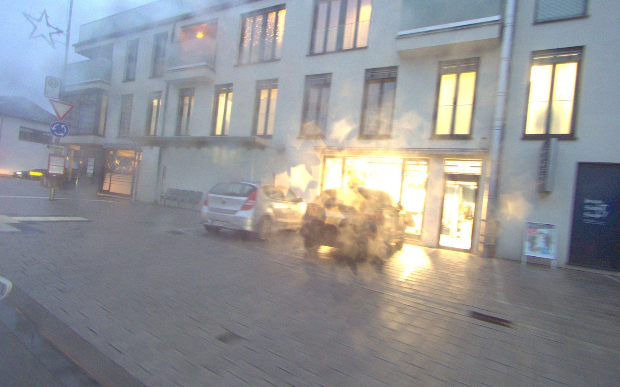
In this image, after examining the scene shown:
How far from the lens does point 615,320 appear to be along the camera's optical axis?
464 cm

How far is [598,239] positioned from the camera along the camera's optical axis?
8.34m

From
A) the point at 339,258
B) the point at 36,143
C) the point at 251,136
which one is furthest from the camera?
the point at 36,143

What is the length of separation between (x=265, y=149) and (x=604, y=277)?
451 inches

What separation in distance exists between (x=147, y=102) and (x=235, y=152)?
285 inches

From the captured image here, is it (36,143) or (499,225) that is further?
(36,143)

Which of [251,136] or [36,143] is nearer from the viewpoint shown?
[251,136]

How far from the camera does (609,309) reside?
16.6 feet

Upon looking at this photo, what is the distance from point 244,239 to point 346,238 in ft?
9.24

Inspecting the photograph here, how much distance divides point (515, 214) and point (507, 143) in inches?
77.4

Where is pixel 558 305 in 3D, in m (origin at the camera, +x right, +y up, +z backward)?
(3.93, -1.58, -5.07)

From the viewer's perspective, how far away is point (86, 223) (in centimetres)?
810

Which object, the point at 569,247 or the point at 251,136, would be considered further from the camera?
the point at 251,136

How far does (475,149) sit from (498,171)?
2.85 feet

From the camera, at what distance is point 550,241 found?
823cm

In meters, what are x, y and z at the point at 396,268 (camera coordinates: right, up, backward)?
(1.70, -1.29, -6.42)

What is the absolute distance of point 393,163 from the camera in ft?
35.9

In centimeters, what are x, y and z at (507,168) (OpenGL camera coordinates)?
(568, 93, -925)

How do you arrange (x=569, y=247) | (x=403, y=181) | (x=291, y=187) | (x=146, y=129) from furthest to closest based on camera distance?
(x=146, y=129)
(x=291, y=187)
(x=403, y=181)
(x=569, y=247)

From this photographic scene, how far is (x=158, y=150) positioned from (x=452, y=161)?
1432cm

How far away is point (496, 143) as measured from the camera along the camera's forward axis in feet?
29.2

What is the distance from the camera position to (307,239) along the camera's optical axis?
6.58m

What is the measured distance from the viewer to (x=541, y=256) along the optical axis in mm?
8170
